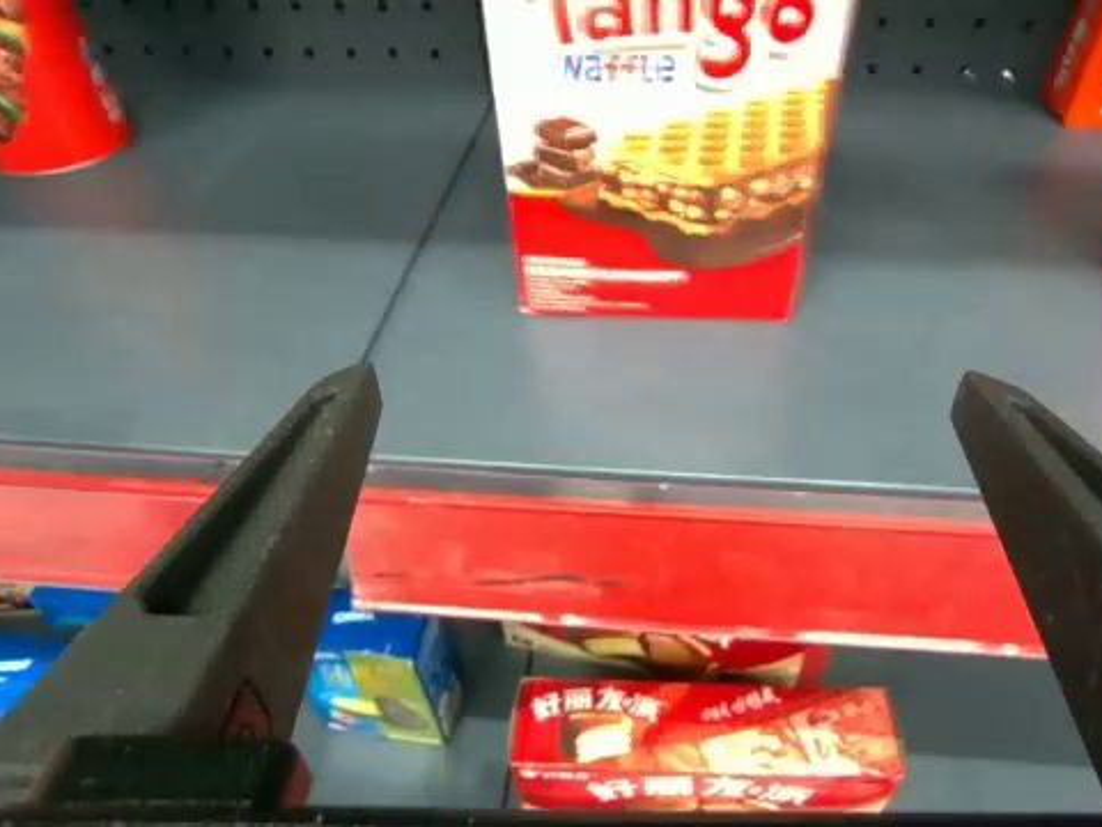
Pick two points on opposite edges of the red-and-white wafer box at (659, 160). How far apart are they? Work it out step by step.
Actual size ≈ 9.3 cm
Edge pixels: (503, 160), (823, 160)
Size in pixels = 823 − 503 = 320 px
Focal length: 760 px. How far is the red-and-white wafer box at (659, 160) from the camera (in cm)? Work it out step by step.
Depth = focal length × actual size ÷ size in pixels = 760 × 9.3 ÷ 320 = 22.1 cm
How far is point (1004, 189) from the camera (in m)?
0.324
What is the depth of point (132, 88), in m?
0.432
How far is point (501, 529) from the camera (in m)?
0.221
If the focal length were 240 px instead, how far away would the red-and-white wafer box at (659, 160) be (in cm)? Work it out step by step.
Depth = focal length × actual size ÷ size in pixels = 240 × 9.3 ÷ 320 = 7.0 cm
